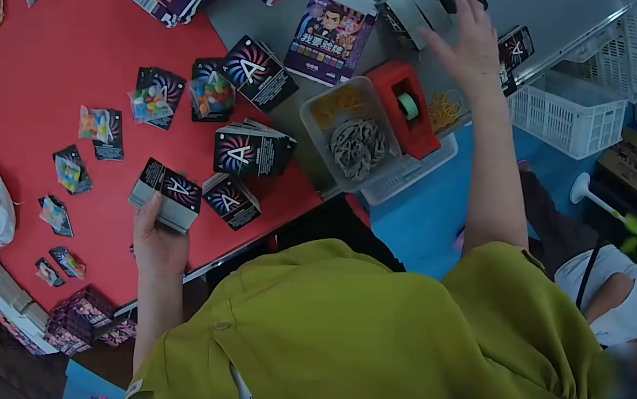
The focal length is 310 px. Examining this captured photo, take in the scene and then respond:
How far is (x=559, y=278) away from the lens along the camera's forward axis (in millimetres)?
884

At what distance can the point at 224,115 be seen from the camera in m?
0.431

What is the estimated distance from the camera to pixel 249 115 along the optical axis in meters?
0.439

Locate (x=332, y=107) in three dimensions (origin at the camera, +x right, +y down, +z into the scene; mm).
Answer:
(21, -139, 449)

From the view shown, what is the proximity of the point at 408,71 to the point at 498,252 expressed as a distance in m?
0.266

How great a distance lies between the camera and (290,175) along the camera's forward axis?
1.610ft

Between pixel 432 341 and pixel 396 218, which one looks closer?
pixel 432 341

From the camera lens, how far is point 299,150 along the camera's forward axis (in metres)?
0.516

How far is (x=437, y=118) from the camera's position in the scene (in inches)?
19.12

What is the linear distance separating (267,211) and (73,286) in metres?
0.541

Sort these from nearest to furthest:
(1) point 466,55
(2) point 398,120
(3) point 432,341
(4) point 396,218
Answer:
1. (3) point 432,341
2. (1) point 466,55
3. (2) point 398,120
4. (4) point 396,218

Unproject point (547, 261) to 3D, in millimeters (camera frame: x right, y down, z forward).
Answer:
(954, 288, 1007)

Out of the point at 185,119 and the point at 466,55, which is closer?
the point at 466,55

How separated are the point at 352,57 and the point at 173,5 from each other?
264 millimetres

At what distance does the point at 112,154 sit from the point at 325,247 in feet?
1.242

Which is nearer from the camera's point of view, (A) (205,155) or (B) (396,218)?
(A) (205,155)

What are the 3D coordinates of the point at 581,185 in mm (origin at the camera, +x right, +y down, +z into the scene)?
(1875, -41, 1591)

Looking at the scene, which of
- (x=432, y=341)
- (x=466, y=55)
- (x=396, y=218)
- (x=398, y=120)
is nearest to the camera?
(x=432, y=341)

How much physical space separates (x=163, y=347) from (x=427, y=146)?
0.431 metres

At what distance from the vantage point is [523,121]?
3.223 feet

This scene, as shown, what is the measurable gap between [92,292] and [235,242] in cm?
41.0

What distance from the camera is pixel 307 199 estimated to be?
51.6 centimetres

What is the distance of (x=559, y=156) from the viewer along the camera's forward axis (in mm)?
1439
